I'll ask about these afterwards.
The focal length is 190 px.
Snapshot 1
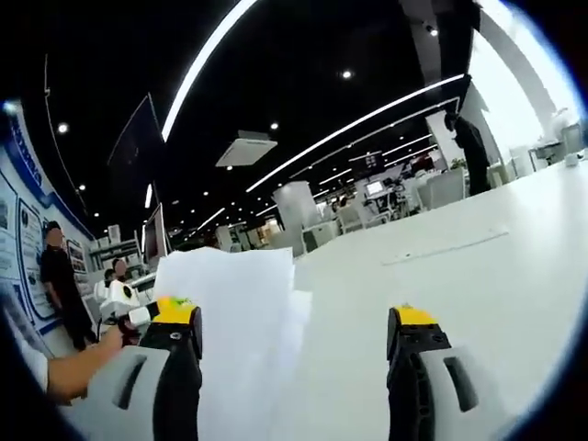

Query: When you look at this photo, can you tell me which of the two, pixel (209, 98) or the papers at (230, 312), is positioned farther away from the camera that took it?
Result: Pixel (209, 98)
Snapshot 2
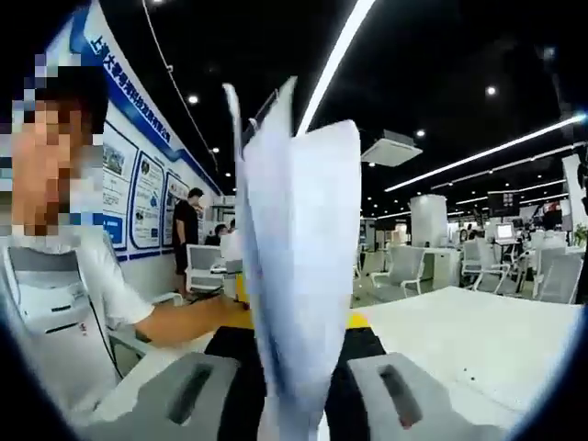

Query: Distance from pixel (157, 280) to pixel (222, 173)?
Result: 3.76m
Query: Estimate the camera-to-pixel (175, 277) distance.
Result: 2.54m
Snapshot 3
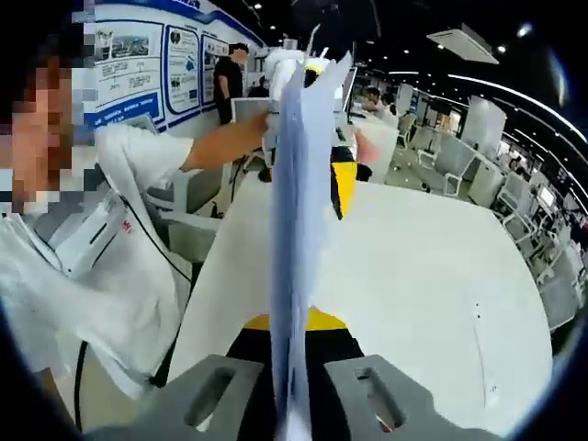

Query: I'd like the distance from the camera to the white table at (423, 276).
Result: 0.34m
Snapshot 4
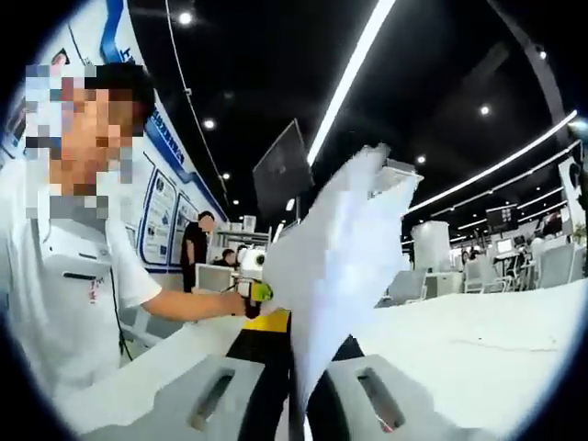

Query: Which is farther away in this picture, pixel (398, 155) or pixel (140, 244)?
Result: Pixel (398, 155)
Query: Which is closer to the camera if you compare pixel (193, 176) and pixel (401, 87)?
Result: Pixel (401, 87)
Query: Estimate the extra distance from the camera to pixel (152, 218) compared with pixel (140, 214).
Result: 0.27m
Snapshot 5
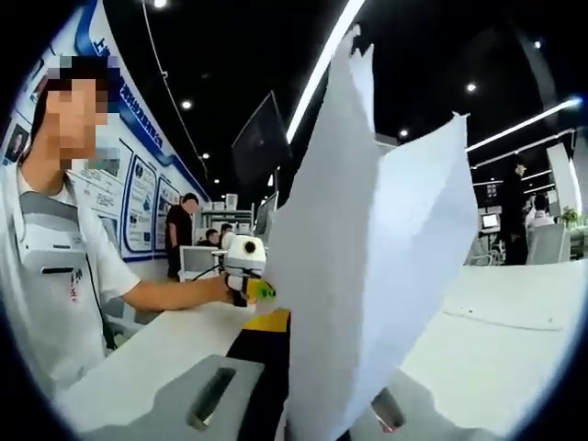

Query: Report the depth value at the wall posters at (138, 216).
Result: 1.75m
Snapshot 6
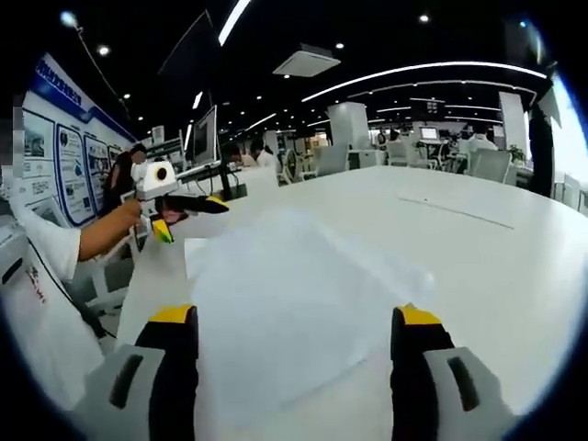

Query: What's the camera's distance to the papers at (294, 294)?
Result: 0.18m
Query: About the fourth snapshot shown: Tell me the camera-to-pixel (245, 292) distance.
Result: 0.30m
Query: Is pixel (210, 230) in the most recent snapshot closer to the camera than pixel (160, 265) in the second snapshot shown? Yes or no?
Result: Yes
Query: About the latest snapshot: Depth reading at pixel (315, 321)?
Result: 0.15m
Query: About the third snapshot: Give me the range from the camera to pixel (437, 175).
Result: 1.76m
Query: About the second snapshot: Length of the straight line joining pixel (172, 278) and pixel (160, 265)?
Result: 0.40m
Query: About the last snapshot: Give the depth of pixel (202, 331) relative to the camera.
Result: 0.14m
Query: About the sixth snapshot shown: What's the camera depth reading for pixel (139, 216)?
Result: 0.30m
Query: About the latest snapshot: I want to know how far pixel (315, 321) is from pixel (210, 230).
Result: 0.33m
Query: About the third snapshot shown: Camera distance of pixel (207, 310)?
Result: 0.27m
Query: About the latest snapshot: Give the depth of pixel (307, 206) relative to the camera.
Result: 0.45m
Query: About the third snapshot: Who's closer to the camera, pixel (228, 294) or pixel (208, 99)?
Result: Pixel (228, 294)
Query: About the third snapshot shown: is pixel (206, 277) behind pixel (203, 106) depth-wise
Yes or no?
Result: No
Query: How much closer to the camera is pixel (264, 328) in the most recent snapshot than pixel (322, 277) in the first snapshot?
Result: 0.33m
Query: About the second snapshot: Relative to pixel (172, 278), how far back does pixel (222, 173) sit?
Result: 2.63m
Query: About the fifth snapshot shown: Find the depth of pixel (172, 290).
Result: 0.36m
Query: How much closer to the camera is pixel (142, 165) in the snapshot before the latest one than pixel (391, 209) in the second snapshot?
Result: 3.62m
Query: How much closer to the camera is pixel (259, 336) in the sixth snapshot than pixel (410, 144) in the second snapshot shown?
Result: 2.48m
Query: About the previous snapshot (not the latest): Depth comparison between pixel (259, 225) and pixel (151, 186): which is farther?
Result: Pixel (151, 186)
